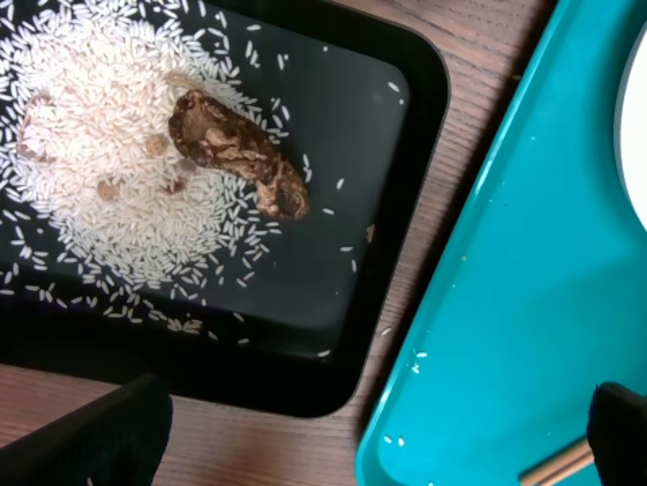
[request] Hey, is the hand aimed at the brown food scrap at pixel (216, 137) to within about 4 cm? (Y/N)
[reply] N
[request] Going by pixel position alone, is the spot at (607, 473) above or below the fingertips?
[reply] below
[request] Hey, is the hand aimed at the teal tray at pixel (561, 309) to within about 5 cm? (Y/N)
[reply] N
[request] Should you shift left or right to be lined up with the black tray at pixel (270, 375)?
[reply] left
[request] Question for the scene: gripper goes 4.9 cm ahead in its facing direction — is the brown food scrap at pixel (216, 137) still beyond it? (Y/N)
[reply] Y
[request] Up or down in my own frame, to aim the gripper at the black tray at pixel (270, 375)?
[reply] down
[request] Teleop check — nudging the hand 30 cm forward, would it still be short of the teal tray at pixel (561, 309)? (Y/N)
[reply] N
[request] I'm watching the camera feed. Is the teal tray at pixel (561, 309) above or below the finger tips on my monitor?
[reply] above
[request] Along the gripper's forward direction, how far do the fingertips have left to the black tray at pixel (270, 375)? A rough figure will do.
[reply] 11 cm
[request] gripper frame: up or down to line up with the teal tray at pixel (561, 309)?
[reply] down
